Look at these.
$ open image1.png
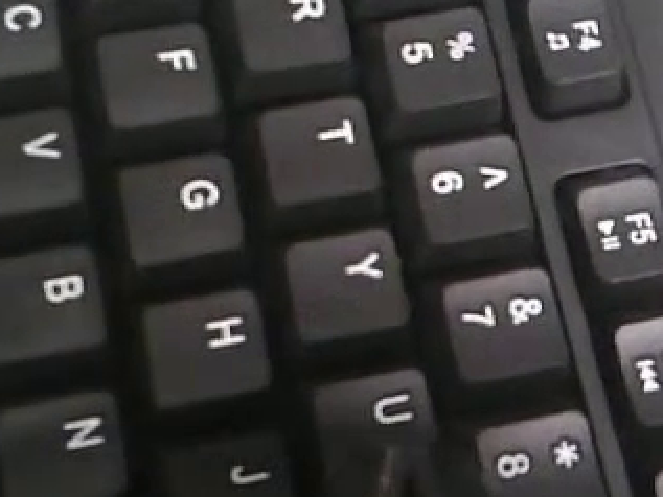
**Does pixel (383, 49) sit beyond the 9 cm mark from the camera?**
Yes.

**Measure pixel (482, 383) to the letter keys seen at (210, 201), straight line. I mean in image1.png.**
4.2 cm.

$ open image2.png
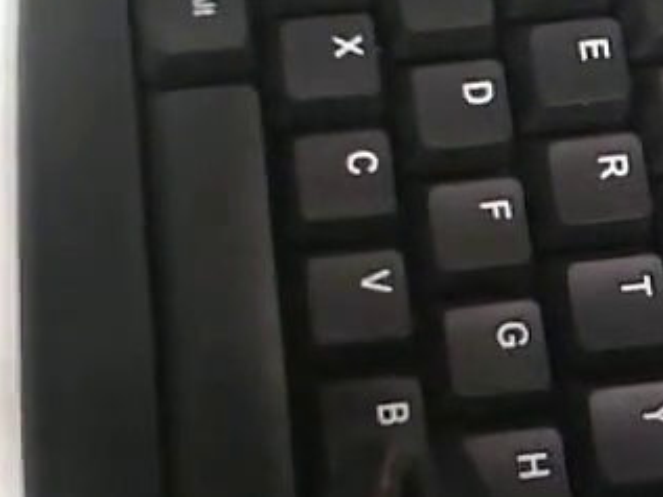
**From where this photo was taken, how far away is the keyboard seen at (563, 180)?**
15.1 cm.

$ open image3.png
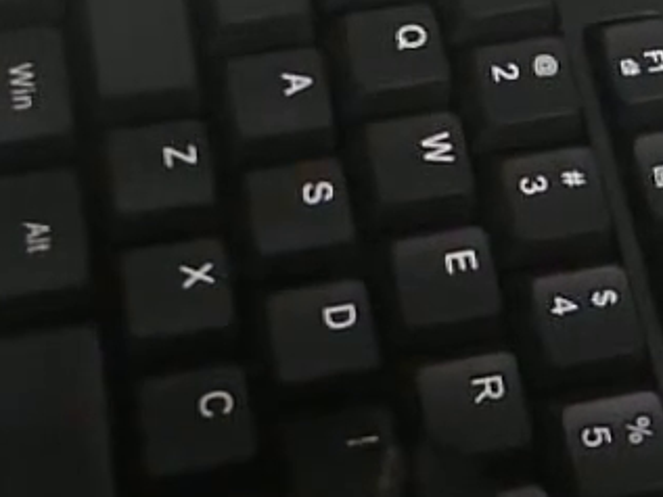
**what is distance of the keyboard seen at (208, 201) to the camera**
15.1 cm.

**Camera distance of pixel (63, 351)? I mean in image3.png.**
14.4 cm.

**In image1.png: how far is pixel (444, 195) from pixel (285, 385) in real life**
3.2 cm.

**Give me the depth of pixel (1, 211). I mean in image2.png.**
16.6 cm.

